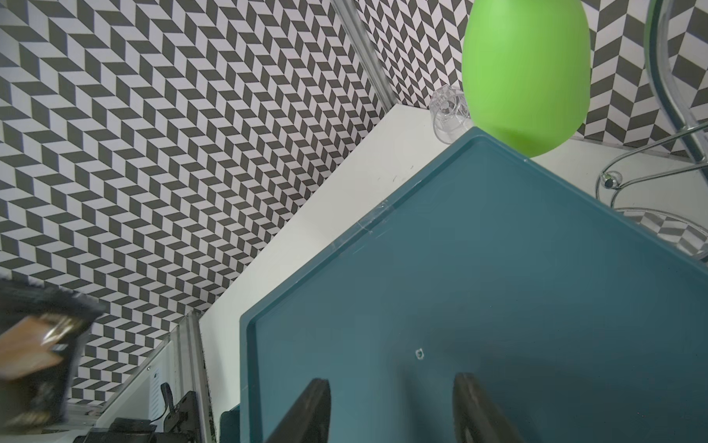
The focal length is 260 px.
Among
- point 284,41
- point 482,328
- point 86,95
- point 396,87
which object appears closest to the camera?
point 482,328

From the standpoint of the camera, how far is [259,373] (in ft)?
0.531

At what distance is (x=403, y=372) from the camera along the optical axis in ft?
0.367

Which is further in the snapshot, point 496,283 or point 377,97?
point 377,97

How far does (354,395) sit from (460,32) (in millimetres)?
536

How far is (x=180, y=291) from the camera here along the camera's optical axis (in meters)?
0.700

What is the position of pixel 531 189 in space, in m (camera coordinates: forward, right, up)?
(0.134, 0.093, 0.016)

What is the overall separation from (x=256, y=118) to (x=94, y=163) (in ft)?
1.032

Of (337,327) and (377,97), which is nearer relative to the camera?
(337,327)

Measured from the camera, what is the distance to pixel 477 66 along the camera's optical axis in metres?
0.178

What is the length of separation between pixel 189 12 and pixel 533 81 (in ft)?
2.031

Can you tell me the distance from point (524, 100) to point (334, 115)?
62.9 centimetres

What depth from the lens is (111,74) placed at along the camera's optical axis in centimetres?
49.6

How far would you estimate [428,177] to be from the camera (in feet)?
0.580

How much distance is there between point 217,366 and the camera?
1.875 ft

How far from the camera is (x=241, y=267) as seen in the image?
767 millimetres

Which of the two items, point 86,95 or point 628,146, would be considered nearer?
point 628,146

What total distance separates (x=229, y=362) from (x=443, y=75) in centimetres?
71.8

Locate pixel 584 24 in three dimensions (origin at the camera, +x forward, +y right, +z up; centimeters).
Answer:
(15.9, 14.2, 11.3)

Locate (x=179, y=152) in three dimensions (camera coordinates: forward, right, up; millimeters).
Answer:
(590, -375, 138)

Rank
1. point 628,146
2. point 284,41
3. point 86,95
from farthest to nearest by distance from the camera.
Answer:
point 284,41 > point 86,95 > point 628,146

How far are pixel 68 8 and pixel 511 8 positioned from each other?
0.646 metres

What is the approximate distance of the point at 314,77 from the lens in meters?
0.683
